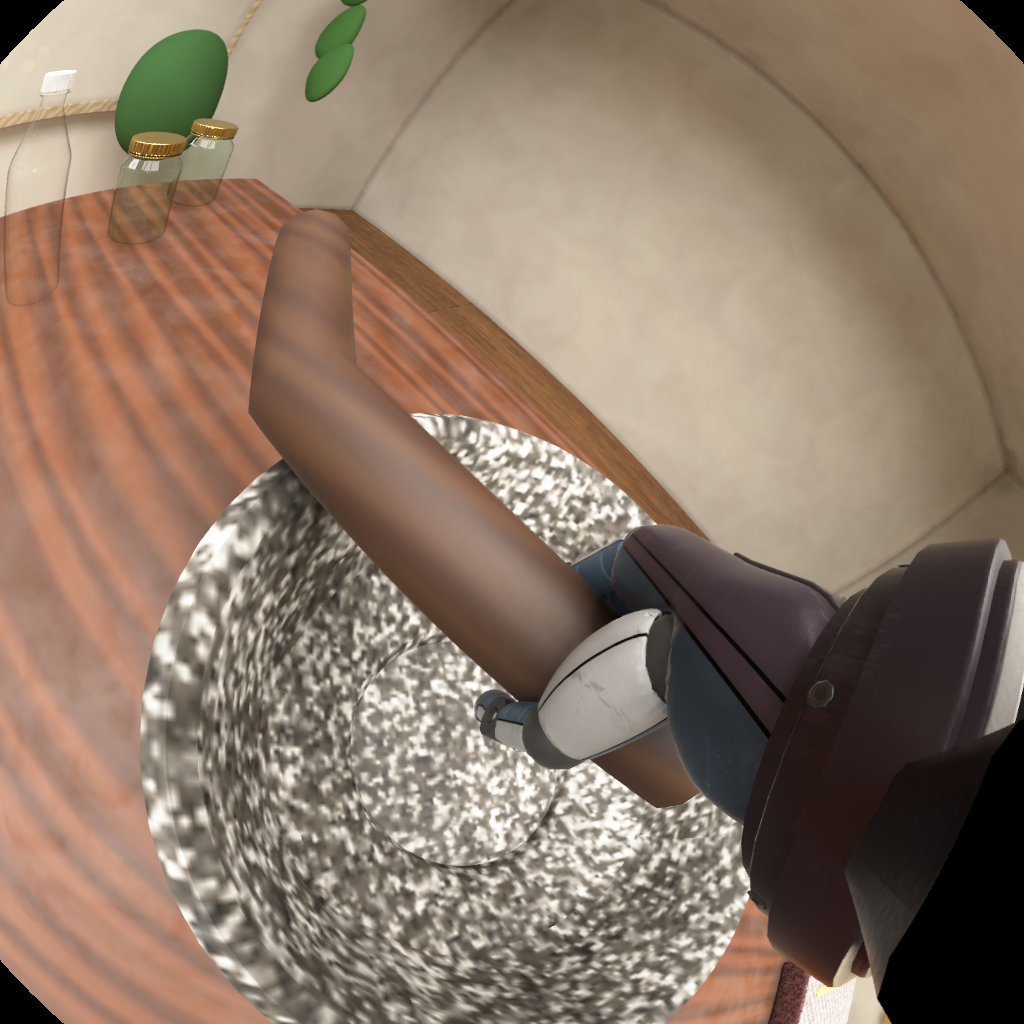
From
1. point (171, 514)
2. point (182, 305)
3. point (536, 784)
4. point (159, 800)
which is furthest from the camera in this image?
point (182, 305)

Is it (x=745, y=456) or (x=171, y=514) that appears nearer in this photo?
(x=171, y=514)

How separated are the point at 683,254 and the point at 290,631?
277.1 centimetres

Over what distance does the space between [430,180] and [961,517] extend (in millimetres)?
4907

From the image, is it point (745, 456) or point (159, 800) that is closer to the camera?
point (159, 800)

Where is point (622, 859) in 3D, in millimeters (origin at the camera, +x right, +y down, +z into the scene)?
(77, 243, 207)

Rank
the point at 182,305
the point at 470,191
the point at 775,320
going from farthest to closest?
the point at 470,191, the point at 775,320, the point at 182,305

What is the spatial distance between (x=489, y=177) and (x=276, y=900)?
10.425ft

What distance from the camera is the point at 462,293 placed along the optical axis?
2.69 m

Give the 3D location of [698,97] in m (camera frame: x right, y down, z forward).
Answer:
(1.146, -2.547, 1.394)

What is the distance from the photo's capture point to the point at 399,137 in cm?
209.5

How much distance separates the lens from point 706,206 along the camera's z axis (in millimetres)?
1822

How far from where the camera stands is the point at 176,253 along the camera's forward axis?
0.984ft

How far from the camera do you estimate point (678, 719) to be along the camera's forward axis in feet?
0.19

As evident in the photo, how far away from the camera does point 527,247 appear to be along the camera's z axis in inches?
93.08

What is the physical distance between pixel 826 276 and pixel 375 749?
3.03m

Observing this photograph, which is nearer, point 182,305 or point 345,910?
point 345,910

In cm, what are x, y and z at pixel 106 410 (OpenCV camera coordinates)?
(-30.4, -7.6, 19.3)

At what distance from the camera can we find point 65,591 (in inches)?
5.20

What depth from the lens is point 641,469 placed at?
9.393ft

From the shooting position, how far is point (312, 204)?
2.14 metres

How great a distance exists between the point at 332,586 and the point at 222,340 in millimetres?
285

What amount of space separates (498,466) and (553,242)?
2.70 meters
